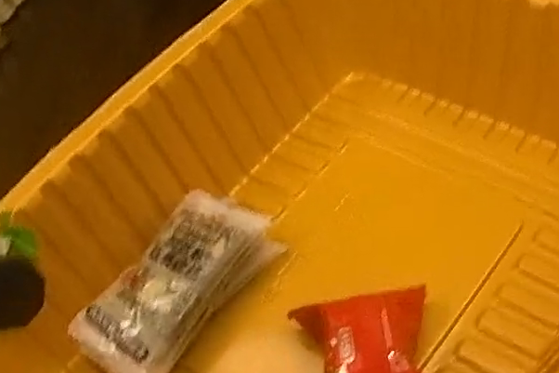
Q1. When the red packet near [366, 357] is pulled away from the silver packet near [176, 292], which side of the red packet near [366, 357] goes first, left or right?
A1. Right.

Q2. Compared with panning left, does panning the camera right carry less or more chance of the red packet near [366, 357] blocking the middle of the view?
A2. More.

